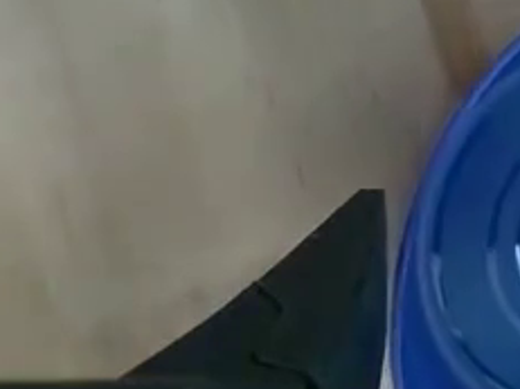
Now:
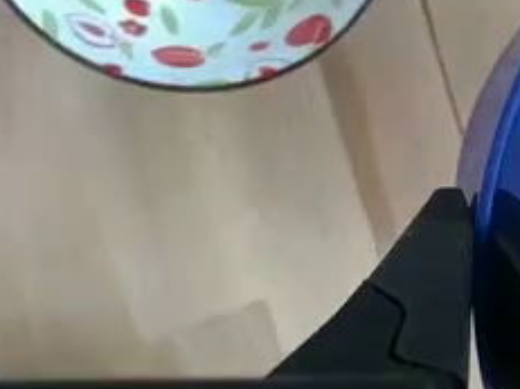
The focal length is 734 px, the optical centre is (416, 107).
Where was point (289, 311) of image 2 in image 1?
hidden
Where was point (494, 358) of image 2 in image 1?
on the gripper
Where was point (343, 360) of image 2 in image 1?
on the gripper
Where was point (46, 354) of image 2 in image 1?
out of view
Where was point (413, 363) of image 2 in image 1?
on the gripper
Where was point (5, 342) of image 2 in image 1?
out of view
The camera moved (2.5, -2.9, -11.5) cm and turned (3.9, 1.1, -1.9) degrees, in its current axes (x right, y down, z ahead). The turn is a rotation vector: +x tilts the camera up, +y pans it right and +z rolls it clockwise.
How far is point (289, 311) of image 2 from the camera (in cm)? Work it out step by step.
In image 1: hidden, so can't triangulate
Depth ≈ 26.3 cm
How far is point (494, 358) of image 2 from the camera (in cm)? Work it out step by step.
In image 1: it moves with the camera, so can't triangulate
Depth ≈ 9.2 cm
